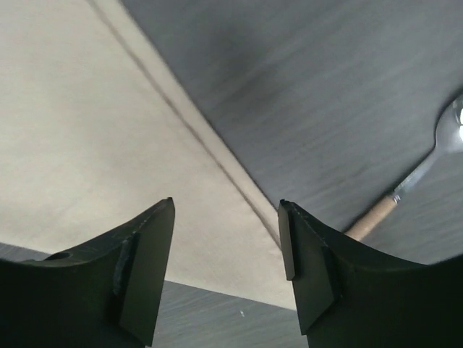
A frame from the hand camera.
Prompt: gripper pushed 5.6 inches where it points... still short of the spoon? Reply YES or NO.
Response: NO.

Prompt: How far to the side of the end effector does the spoon lie?
Response: Right: 5.8 inches.

